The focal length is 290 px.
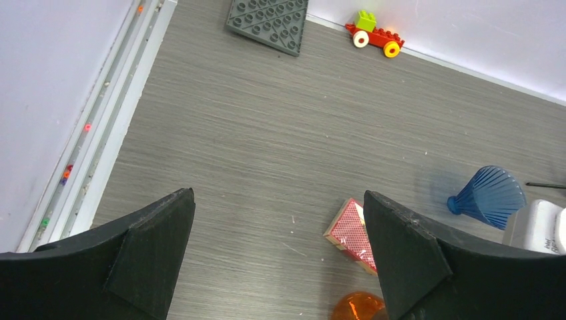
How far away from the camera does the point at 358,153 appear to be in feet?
1.52

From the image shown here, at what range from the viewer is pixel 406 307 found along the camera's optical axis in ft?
0.32

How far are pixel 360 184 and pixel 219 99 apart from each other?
250 mm

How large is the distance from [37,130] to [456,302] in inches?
16.40

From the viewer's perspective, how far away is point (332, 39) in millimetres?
534

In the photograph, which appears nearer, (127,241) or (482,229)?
(127,241)

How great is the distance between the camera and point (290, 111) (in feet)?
1.50

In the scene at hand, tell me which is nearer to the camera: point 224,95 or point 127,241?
point 127,241

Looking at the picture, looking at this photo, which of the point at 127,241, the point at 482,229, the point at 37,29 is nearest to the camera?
the point at 127,241

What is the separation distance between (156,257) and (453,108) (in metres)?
0.60

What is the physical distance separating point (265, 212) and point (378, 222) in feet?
0.92

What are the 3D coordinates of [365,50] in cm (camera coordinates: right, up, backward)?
(15.7, 21.2, -54.5)

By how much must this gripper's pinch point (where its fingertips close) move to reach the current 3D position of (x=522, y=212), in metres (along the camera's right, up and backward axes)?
(0.142, -0.012, -0.016)

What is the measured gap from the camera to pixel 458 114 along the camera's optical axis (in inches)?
21.77

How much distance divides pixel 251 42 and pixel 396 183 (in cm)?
33.5

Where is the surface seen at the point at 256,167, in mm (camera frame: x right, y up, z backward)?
(-37, -8, -412)

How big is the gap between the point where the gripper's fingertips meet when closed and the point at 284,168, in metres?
0.27

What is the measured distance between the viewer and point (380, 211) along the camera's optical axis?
0.12 meters

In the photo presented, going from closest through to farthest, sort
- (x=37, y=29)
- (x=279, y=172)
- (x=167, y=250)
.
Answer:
(x=167, y=250) → (x=37, y=29) → (x=279, y=172)

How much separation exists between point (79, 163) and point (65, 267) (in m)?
0.40

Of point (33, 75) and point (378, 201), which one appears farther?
point (33, 75)

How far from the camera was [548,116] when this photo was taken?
622 mm

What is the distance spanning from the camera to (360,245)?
0.39m

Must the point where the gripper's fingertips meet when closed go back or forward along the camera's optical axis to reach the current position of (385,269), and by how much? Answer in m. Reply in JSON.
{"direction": "back", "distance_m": 0.033}

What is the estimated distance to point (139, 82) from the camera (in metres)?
0.42

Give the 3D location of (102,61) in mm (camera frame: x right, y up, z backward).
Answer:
(-276, 154, -437)

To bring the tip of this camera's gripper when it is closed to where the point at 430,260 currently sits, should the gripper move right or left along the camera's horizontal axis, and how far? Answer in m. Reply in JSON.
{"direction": "right", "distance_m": 0.045}
